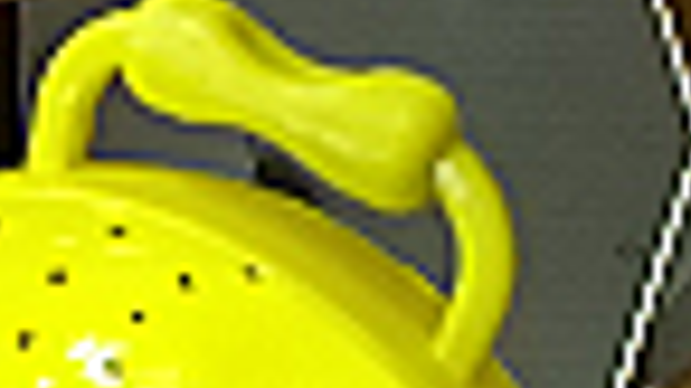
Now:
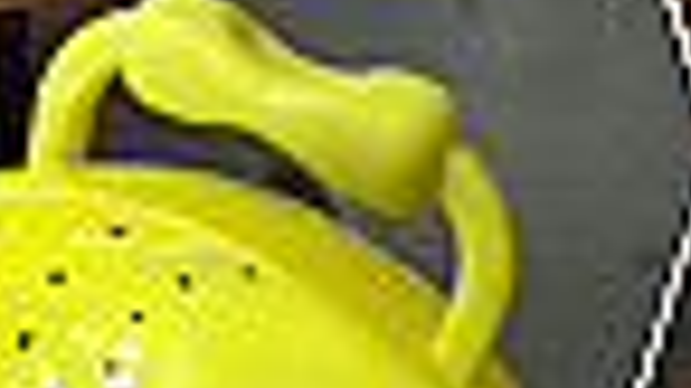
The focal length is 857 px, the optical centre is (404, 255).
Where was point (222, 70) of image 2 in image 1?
moved
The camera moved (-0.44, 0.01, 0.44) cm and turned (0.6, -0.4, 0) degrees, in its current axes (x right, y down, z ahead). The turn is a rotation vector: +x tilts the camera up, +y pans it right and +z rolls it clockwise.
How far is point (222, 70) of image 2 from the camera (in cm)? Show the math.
In image 1: it moved, so can't triangulate
Depth by eye ≈ 11.1 cm
